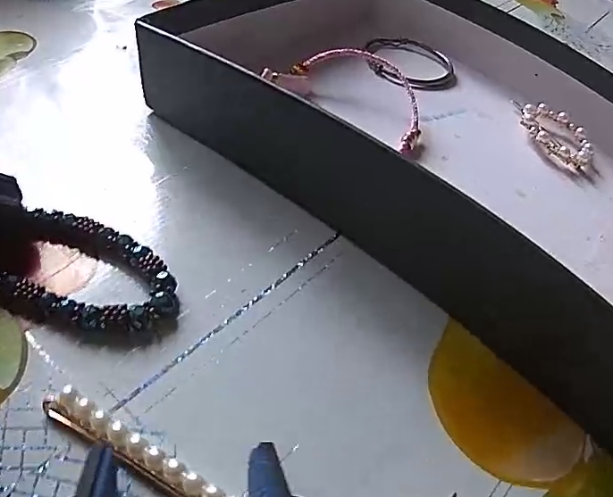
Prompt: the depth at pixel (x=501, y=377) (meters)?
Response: 0.154 meters or so.

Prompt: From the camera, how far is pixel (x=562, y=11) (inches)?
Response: Estimated at 17.0 inches.

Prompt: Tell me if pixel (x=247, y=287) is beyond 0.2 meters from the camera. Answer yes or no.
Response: No

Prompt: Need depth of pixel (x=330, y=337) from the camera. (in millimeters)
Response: It's 154 millimeters away.

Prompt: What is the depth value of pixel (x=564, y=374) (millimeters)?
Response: The camera is 143 millimeters from pixel (x=564, y=374).

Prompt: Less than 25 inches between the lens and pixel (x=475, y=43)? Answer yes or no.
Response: Yes

